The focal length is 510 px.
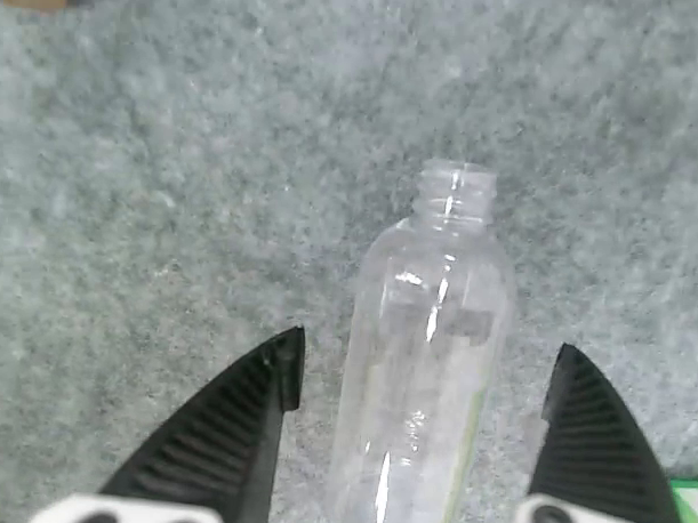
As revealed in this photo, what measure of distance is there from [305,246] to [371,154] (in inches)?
1.31

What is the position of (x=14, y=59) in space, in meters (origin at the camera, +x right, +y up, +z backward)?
(-0.085, 0.051, -0.133)

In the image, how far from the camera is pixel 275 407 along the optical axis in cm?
11.1

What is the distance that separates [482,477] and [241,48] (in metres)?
0.165

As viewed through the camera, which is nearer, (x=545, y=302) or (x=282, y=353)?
(x=282, y=353)

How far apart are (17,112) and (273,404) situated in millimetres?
103

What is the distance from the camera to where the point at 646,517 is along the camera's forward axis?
0.247ft

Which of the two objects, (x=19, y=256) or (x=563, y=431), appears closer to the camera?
(x=563, y=431)

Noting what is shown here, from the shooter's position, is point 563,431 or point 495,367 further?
point 495,367

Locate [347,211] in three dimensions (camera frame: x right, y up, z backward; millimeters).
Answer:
(0, 15, -152)

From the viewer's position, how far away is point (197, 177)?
0.478ft

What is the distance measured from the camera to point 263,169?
14.6cm

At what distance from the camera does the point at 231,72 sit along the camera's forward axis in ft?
0.450

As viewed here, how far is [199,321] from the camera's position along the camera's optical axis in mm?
160

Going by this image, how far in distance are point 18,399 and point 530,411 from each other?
0.557ft

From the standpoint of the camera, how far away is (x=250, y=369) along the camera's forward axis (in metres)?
0.113

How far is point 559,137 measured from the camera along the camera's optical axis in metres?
0.149
